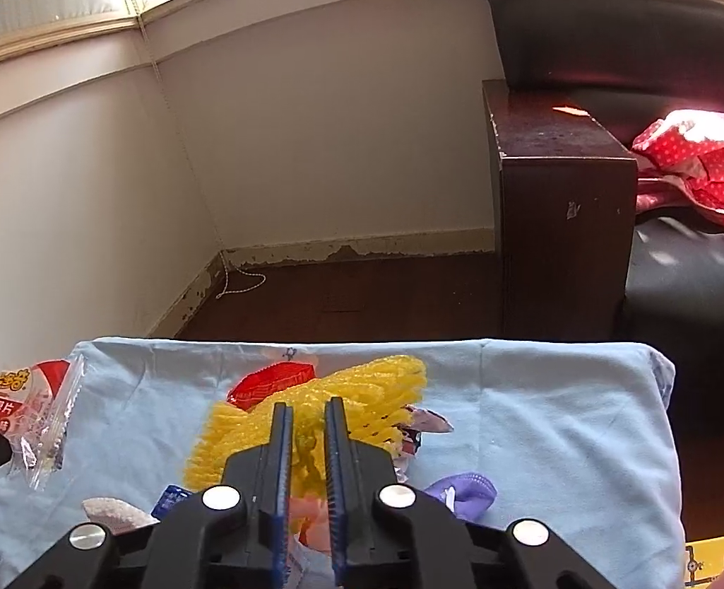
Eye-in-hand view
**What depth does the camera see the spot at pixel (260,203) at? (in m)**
It's about 1.403 m away.

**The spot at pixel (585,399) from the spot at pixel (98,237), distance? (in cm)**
Roughly 112.4 cm.

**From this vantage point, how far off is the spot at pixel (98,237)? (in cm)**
It's 98.1 cm away.

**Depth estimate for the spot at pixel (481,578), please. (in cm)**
About 6.7 cm.

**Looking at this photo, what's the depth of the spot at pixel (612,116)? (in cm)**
Roughly 76.9 cm.

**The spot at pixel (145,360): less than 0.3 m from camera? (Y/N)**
N

